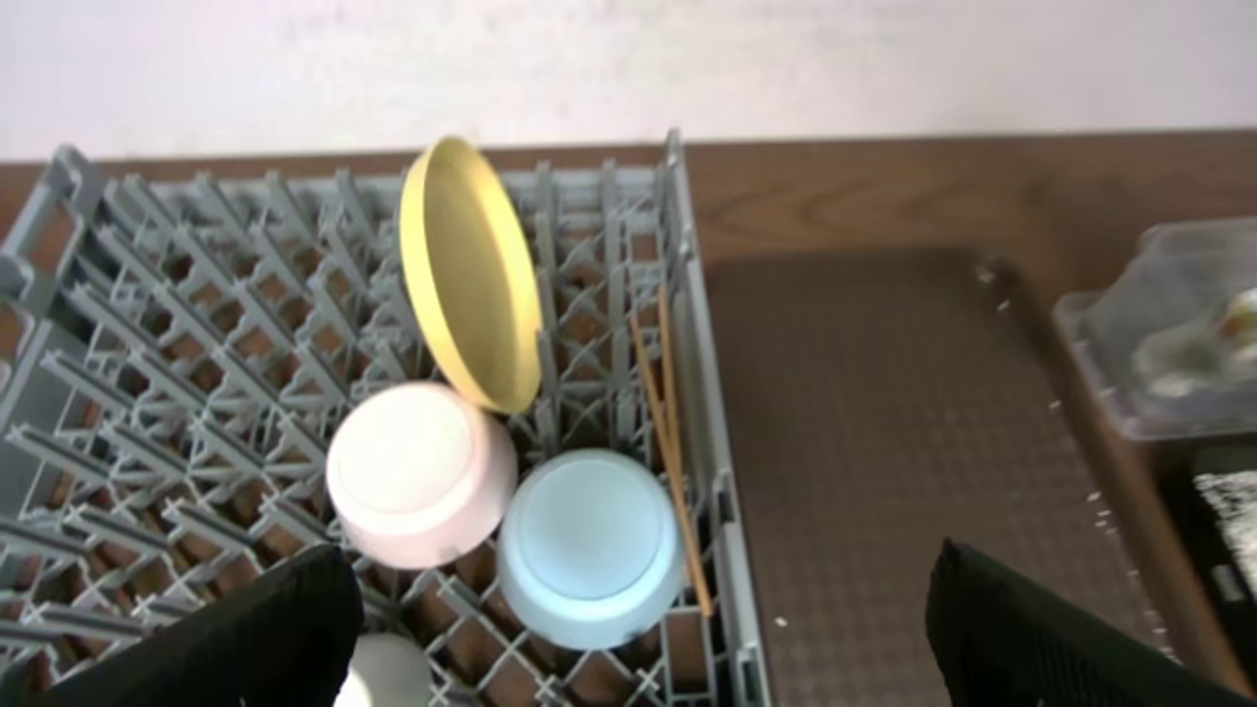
Question: If this image were projected onto a see-through screen, is the cup on the left or right for viewers behind the screen?
Answer: right

Question: To approach the cup, should a gripper at the image's centre head right or left in the picture?
Answer: left

